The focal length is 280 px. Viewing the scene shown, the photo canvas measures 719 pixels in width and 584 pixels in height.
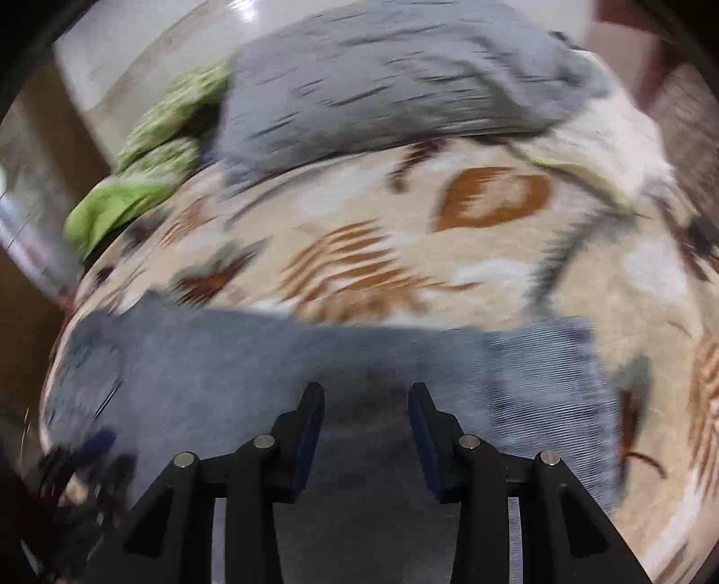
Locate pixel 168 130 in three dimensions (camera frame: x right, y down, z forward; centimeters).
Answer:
(-45.7, -43.7, 40.8)

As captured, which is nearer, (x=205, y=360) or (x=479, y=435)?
(x=479, y=435)

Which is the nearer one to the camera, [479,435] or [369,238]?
[479,435]

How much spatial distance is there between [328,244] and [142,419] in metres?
0.244

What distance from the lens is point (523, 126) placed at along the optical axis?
0.855 ft

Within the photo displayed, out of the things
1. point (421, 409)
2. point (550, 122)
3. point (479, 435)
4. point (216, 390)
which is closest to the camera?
point (421, 409)

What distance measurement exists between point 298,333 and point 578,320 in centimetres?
17.8

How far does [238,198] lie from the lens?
1.292ft

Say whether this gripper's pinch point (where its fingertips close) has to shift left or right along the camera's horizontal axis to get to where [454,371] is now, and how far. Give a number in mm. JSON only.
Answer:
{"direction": "right", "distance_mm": 47}

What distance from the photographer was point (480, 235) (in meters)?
0.222

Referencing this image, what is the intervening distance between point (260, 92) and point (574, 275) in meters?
0.503

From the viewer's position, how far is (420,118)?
29.3 cm

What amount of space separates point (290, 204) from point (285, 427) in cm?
30.6

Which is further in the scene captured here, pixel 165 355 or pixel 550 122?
pixel 550 122

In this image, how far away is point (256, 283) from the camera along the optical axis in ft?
0.828

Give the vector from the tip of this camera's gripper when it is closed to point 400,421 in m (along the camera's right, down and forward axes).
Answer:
(0.018, 0.017, 0.006)

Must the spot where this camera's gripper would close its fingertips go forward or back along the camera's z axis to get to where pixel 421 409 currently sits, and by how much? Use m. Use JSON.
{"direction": "back", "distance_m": 0.038}

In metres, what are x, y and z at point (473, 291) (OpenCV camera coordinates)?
(0.078, -0.018, 0.188)

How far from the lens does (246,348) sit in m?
0.186

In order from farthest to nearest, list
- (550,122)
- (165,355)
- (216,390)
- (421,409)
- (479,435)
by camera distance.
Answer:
(550,122)
(165,355)
(216,390)
(479,435)
(421,409)

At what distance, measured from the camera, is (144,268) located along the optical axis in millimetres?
352

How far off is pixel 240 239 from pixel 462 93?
1.118 feet

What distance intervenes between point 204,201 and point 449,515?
0.569m

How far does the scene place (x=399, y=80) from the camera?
254 mm

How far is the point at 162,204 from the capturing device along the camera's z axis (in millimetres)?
479

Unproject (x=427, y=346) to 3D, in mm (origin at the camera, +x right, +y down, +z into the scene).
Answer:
(35, 16, 149)

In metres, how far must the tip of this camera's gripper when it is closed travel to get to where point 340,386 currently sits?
0.028
